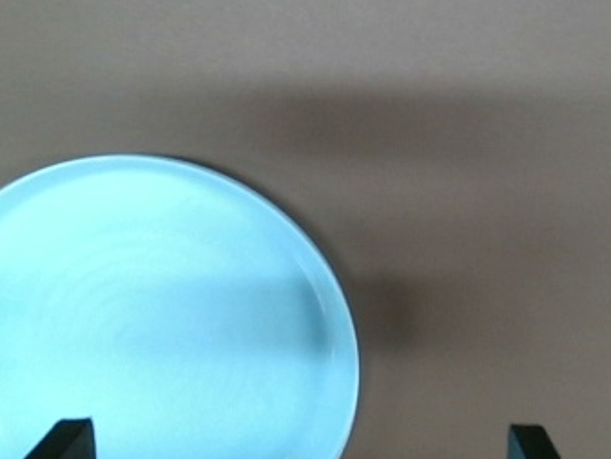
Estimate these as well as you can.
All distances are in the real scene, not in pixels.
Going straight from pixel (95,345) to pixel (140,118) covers 0.102 m.
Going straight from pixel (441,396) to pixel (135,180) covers 0.166 m.
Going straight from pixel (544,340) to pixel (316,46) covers 0.164 m.
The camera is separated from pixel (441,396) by 0.321 m.
